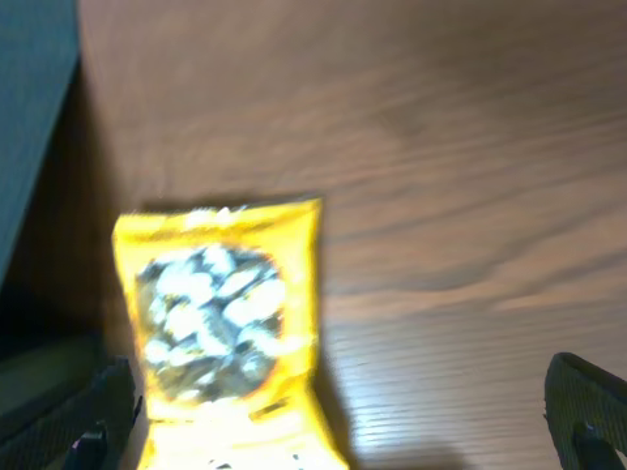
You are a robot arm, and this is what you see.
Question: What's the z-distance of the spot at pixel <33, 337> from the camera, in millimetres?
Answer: 246 millimetres

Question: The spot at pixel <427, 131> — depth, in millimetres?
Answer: 221 millimetres

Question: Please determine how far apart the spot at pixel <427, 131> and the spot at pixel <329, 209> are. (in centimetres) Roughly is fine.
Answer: 7 centimetres

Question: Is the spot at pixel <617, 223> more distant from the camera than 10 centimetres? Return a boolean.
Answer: true

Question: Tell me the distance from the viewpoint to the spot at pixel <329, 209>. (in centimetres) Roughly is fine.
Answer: 23 centimetres

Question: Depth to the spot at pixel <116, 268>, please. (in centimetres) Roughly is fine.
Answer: 26 centimetres

